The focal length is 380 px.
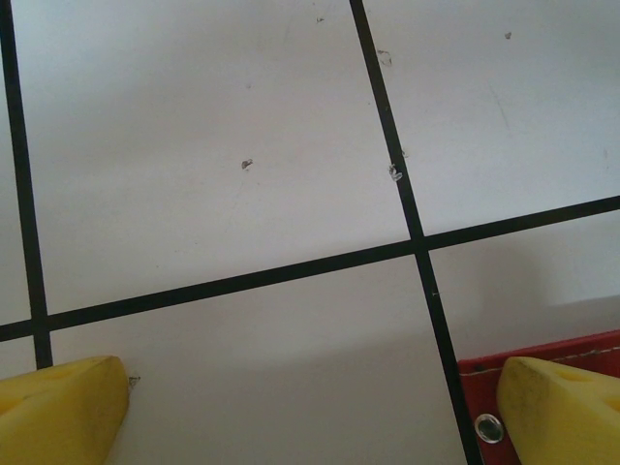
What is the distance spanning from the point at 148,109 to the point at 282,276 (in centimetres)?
5.9

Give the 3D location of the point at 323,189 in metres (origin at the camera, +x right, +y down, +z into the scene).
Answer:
(0.004, -0.012, 0.105)

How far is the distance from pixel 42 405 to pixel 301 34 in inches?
4.32

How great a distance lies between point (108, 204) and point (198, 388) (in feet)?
0.174

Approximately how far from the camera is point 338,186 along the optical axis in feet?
0.347

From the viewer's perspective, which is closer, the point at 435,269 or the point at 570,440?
the point at 570,440

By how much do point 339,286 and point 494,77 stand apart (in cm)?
7.9

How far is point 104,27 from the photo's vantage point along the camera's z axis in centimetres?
10.9

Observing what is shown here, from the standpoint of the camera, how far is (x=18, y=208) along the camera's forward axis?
0.325 feet

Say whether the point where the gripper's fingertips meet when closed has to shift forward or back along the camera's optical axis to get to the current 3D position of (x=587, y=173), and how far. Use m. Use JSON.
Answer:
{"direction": "forward", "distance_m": 0.018}

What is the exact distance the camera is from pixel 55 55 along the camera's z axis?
0.349ft

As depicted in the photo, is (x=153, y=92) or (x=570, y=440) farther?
(x=153, y=92)

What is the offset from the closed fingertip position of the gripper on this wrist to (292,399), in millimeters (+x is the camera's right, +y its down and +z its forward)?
(-5, 7, 2)

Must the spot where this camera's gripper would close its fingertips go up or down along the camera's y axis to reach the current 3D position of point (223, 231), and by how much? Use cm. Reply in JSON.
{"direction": "up", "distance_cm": 3.5}

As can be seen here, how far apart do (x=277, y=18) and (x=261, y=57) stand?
1.4 centimetres

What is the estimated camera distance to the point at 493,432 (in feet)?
0.316

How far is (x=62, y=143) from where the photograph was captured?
0.337 feet

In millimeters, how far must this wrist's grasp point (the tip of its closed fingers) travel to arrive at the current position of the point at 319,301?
18

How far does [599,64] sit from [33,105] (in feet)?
0.546

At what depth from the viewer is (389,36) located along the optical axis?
114 millimetres

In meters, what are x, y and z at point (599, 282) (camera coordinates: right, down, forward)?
(0.082, 0.013, 0.106)

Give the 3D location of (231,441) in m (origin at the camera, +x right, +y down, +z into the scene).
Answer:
(-0.019, 0.051, 0.094)

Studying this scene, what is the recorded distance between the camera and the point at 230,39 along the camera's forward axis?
111mm

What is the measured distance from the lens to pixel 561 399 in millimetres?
72

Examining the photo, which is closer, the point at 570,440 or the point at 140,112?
the point at 570,440
